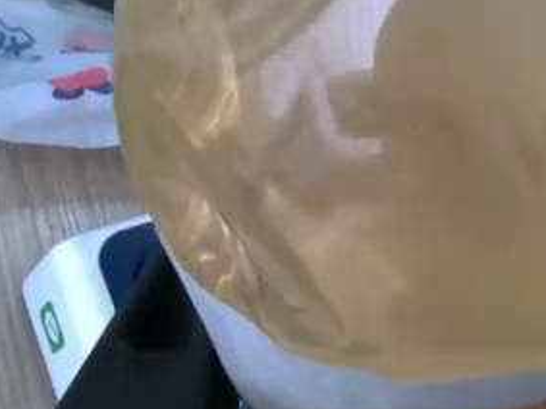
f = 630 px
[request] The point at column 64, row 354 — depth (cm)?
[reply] 24.4
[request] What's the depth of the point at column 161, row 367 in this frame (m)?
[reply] 0.079
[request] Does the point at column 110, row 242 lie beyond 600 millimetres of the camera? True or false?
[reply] False.
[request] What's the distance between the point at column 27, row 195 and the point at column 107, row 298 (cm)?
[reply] 8.7
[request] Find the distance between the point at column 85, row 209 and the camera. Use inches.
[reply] 11.9
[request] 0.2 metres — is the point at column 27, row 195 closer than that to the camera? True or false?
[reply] False.
